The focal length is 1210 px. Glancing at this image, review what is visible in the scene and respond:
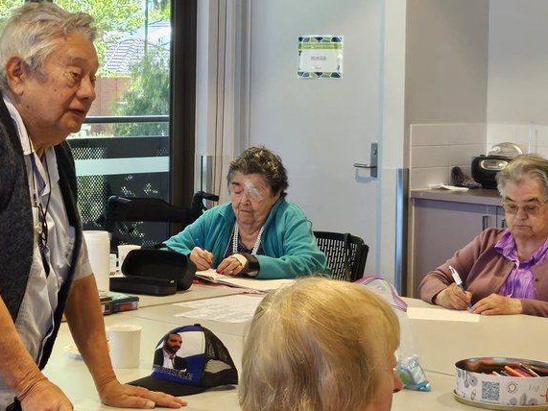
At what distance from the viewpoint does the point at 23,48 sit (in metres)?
2.28

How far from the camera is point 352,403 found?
5.76 ft

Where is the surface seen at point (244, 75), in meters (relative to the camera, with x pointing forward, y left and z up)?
(6.74, 0.17, 0.73)

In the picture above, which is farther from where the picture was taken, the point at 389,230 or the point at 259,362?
the point at 389,230

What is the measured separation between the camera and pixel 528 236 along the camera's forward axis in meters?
4.04

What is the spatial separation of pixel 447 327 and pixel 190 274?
92 cm

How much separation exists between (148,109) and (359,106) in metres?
1.14

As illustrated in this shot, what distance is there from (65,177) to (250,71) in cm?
435

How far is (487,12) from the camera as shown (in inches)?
258

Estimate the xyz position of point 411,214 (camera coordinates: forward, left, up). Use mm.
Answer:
(6145, -686, -45)

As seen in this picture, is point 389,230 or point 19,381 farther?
point 389,230

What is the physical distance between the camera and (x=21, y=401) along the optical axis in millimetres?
2129

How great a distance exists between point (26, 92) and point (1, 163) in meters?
0.17

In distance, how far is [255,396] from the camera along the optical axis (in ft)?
5.81

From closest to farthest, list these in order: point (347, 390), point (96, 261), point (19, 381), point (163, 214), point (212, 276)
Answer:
1. point (347, 390)
2. point (19, 381)
3. point (96, 261)
4. point (212, 276)
5. point (163, 214)

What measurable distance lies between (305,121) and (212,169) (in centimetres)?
58

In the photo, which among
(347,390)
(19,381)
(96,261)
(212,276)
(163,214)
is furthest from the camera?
(163,214)

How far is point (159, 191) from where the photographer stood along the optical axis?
6.58 meters

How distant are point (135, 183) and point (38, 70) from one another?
421 cm

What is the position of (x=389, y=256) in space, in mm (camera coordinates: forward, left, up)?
(6184, -579, -258)

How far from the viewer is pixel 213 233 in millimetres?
4704

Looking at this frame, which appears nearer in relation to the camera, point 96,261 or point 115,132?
point 96,261

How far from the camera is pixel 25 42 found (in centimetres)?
228
